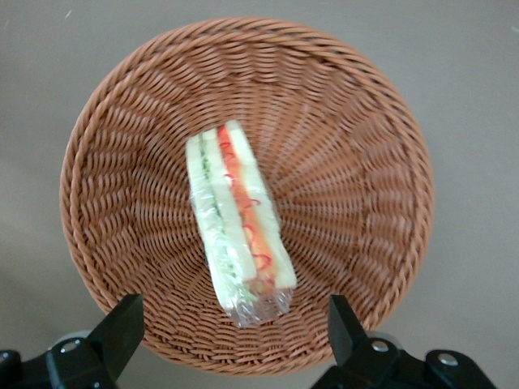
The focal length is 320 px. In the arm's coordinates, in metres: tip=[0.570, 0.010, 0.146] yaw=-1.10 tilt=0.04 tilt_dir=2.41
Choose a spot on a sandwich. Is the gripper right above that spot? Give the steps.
Sandwich: at (238, 218)
Spot straight below the gripper: (245, 267)
Gap right in the picture: about -0.006 m
Gap up in the picture: about 0.029 m
Picture right, in the arm's axes = (cos(yaw), sin(yaw)) = (cos(-1.10), sin(-1.10)) = (0.454, -0.891)
Picture up, in the arm's axes = (-sin(yaw), cos(yaw)) = (0.891, 0.454)
Move = gap right * picture right + gap up * picture up = -0.006 * (0.454, -0.891) + 0.029 * (0.891, 0.454) = (0.023, 0.019) m
New position = tip + move = (0.570, 0.010) + (0.023, 0.019) = (0.593, 0.029) m
Length of the move = sqrt(0.023^2 + 0.019^2) = 0.030 m
Lined up (within 0.02 m)? 0.030 >= 0.02, so no
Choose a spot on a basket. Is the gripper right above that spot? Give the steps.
Basket: at (357, 146)
Spot straight below the gripper: (245, 267)
Gap right in the picture: about 0.091 m
Gap up in the picture: about 0.076 m
Picture right, in the arm's axes = (cos(yaw), sin(yaw)) = (cos(-1.10), sin(-1.10)) = (0.454, -0.891)
Picture up, in the arm's axes = (-sin(yaw), cos(yaw)) = (0.891, 0.454)
Move = gap right * picture right + gap up * picture up = 0.091 * (0.454, -0.891) + 0.076 * (0.891, 0.454) = (0.109, -0.047) m
New position = tip + move = (0.570, 0.010) + (0.109, -0.047) = (0.679, -0.037) m
Length of the move = sqrt(0.109^2 + (-0.047)^2) = 0.119 m
Lined up (within 0.02 m)? 0.119 >= 0.02, so no
